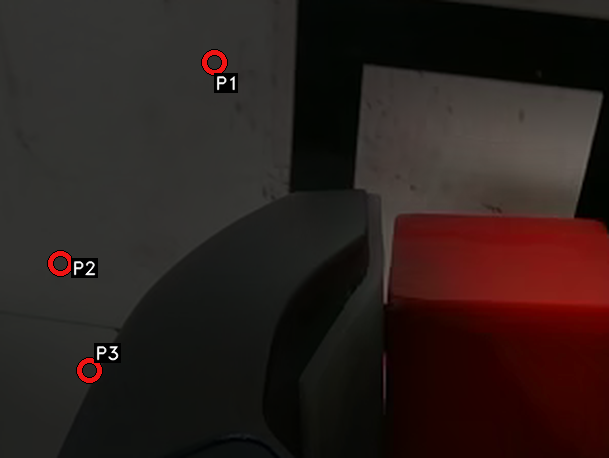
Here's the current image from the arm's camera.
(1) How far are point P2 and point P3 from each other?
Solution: 1.6 in
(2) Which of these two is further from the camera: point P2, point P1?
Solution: point P2
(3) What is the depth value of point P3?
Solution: 10.6 in
